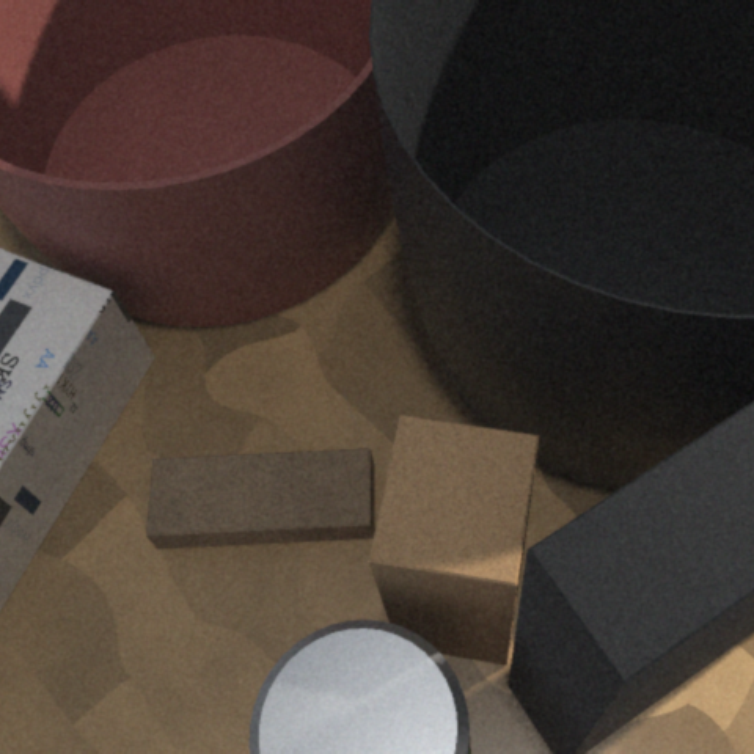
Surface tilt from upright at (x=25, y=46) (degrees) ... 6 degrees
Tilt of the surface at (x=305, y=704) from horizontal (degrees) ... 0 degrees
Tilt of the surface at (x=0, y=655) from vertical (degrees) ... 90 degrees
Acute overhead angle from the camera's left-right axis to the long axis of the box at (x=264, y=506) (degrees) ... 1 degree
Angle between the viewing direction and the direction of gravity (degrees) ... 27 degrees
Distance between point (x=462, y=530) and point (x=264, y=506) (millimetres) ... 155 mm
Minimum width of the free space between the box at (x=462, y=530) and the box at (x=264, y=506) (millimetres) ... 20 mm
